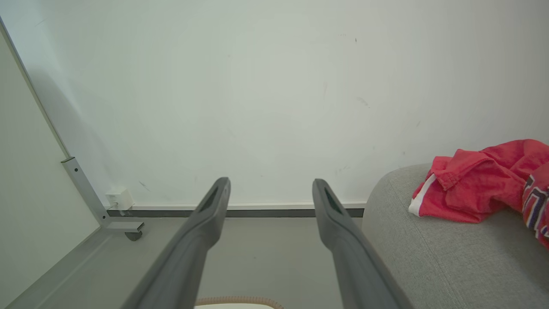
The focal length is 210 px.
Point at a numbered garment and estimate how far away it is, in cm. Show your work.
Position in the image: (473, 185)
Edge pixels: (474, 151), (485, 218)
Span in pixels = sqrt((485 - 474)^2 + (218 - 151)^2) = 68 px
Physical span: about 8.7 cm
Distance = focal length * physical span / span in pixels = 210 * 8.7 / 68 = 26.9 cm
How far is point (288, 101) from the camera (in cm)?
64.1
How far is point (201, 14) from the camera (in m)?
0.571
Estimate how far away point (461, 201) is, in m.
0.266
